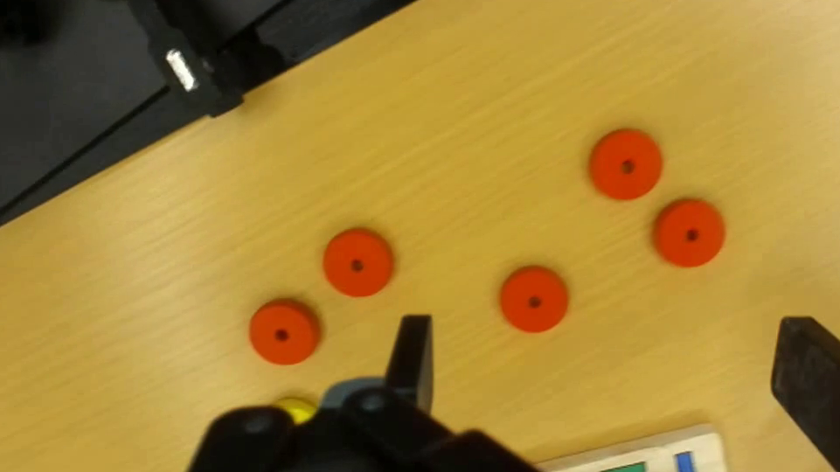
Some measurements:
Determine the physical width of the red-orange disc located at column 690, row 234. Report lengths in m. 0.04 m
